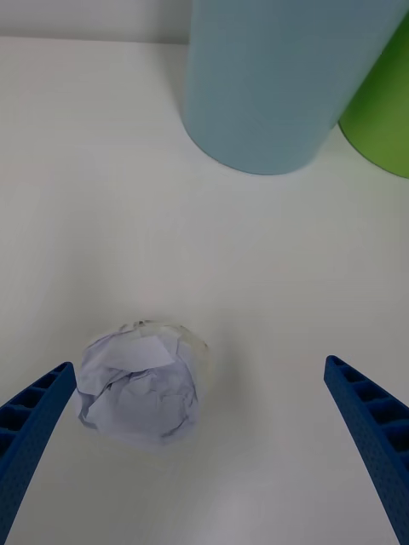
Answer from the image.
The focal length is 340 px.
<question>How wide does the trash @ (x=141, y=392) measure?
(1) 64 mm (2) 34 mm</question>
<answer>(1) 64 mm</answer>
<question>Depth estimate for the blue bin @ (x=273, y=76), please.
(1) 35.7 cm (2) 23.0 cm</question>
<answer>(2) 23.0 cm</answer>
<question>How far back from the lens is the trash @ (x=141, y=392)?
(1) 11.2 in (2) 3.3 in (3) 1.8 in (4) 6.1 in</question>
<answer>(4) 6.1 in</answer>
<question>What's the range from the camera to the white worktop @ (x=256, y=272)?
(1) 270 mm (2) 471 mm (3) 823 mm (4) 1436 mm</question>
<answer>(1) 270 mm</answer>
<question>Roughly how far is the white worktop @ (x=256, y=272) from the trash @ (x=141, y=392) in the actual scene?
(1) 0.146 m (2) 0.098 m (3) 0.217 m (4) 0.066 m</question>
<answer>(1) 0.146 m</answer>
